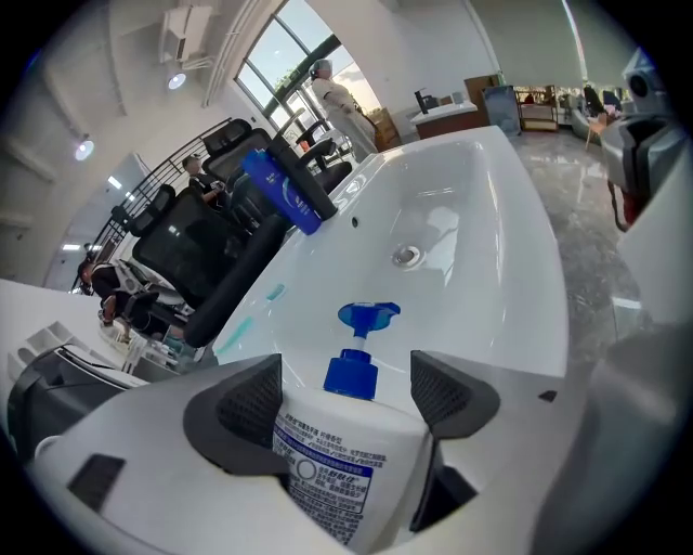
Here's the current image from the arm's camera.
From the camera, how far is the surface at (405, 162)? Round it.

38 cm from the camera.

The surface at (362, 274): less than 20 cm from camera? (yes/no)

no

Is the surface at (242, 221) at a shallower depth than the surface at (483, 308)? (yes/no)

no

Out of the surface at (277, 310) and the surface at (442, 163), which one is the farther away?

Farther: the surface at (442, 163)

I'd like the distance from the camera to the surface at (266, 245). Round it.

It's roughly 48 cm from the lens.

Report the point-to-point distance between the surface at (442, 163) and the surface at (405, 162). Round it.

The distance is about 10 cm.

